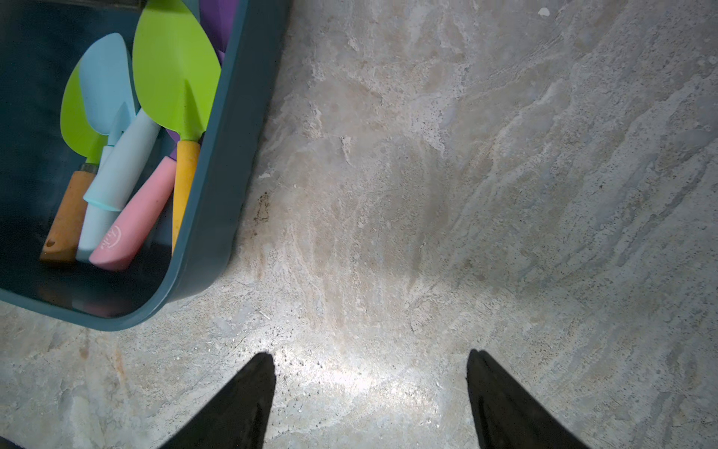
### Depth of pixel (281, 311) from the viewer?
21.3 cm.

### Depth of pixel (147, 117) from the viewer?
22.6 cm.

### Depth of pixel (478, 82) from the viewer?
20.7 cm.

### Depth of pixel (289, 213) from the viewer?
22.0 cm.

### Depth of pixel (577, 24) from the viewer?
20.1 cm.

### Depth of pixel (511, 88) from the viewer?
20.3 cm.

